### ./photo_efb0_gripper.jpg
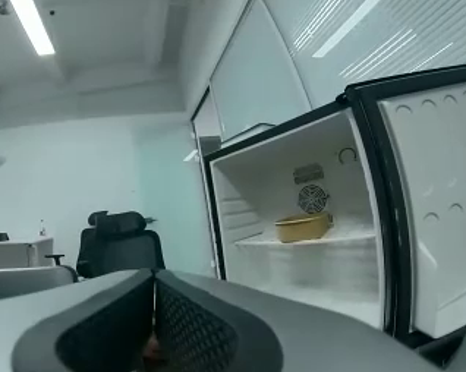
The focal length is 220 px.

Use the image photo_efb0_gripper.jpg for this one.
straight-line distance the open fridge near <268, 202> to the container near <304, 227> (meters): 0.26
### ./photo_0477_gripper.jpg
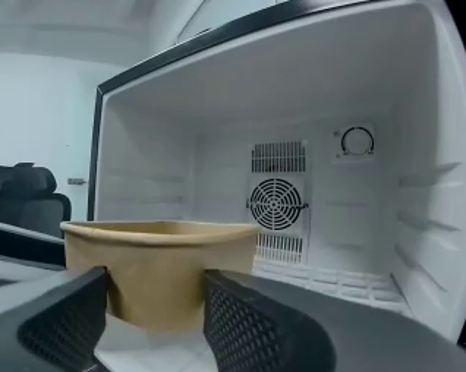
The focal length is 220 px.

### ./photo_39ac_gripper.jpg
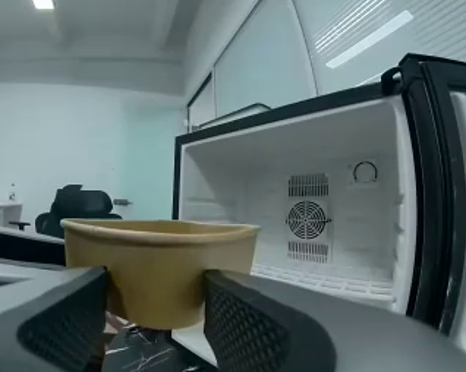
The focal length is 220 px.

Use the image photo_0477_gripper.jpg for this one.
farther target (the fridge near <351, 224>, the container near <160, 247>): fridge
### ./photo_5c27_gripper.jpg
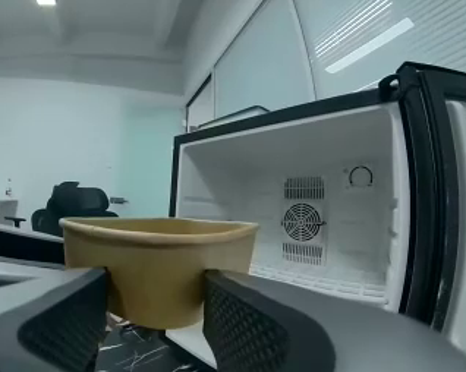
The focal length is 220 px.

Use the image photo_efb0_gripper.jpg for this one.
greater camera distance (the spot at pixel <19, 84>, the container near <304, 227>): spot at pixel <19, 84>
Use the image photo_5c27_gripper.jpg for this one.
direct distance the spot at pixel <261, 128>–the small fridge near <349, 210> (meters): 0.26
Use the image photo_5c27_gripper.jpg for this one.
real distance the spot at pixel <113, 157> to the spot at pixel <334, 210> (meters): 2.45
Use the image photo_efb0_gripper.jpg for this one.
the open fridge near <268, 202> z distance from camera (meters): 0.77
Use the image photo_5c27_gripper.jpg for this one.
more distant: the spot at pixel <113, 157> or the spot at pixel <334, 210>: spot at pixel <113, 157>
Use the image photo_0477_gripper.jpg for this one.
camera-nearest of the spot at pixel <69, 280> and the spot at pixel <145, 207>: spot at pixel <69, 280>
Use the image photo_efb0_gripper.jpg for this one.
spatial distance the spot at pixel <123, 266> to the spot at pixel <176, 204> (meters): 1.58
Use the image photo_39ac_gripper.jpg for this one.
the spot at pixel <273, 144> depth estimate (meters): 0.42
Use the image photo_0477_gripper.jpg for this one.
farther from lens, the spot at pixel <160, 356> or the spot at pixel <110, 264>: spot at pixel <160, 356>
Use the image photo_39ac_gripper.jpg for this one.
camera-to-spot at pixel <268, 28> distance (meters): 1.26
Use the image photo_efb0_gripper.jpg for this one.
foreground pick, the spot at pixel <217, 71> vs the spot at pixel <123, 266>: spot at pixel <123, 266>
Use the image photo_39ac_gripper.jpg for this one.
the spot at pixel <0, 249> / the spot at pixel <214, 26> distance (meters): 2.39
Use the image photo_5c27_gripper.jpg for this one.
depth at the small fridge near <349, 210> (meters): 0.47
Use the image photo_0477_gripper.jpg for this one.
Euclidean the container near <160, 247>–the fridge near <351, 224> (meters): 0.31
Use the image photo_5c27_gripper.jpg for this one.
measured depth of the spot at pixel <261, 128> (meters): 0.36
